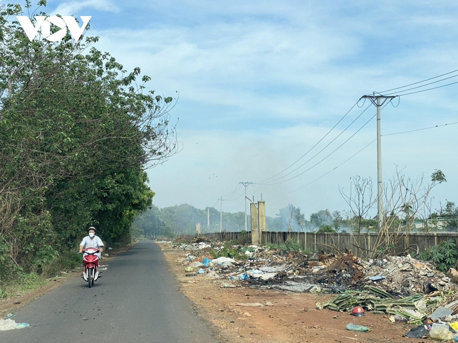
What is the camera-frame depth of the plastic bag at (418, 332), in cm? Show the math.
Edges: (405, 336), (426, 329)
Actual span across the line of sight ≈ 38.0 cm
Apparent span = √((426 − 405)² + (336 − 329)²) = 22 px
Focal length ≈ 460 px
Depth = focal length × actual span / apparent span = 460 × 38.0 / 22 = 794.5 cm
